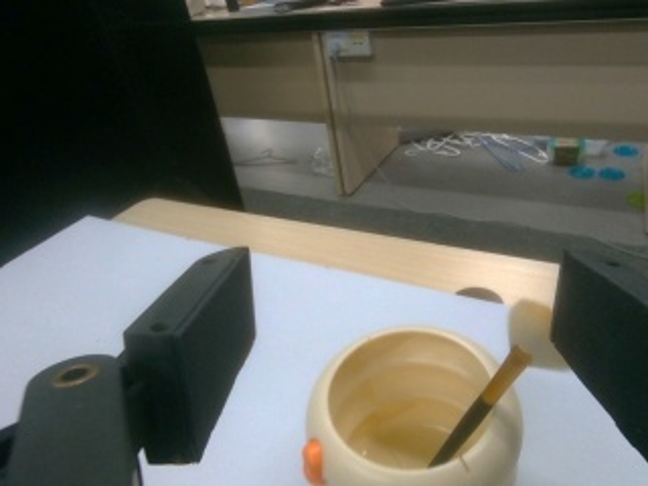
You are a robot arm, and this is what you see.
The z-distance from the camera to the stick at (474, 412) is 0.19 m.
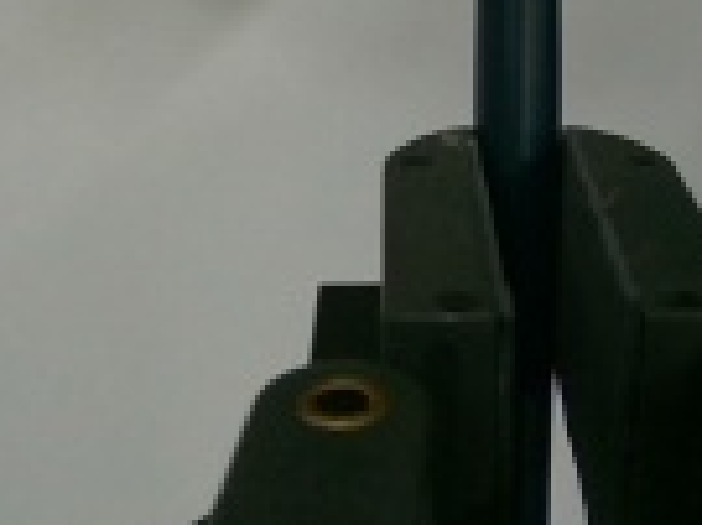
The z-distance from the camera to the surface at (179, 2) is 0.29 m.
